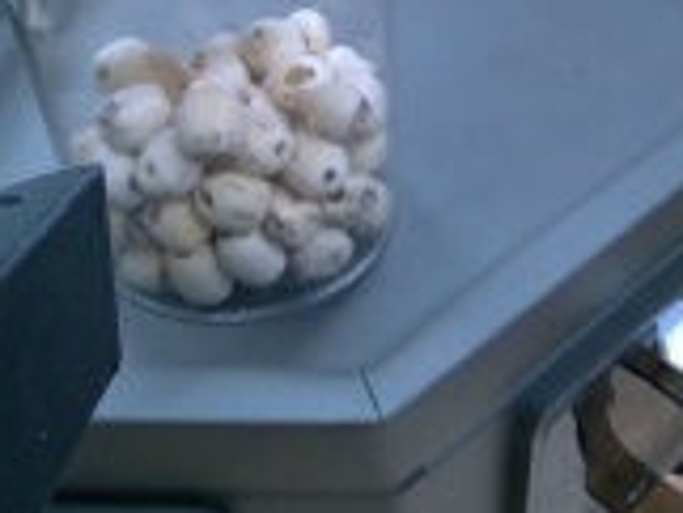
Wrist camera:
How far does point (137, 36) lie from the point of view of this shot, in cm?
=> I'd say 15.7 cm.
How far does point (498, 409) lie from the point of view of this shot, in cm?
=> I'd say 15.9 cm.
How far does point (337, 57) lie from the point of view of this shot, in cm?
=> I'd say 17.0 cm.
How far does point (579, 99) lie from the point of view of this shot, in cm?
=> I'd say 23.6 cm.
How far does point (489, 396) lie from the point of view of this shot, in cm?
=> I'd say 15.4 cm.
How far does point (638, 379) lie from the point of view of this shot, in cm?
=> I'd say 18.0 cm.
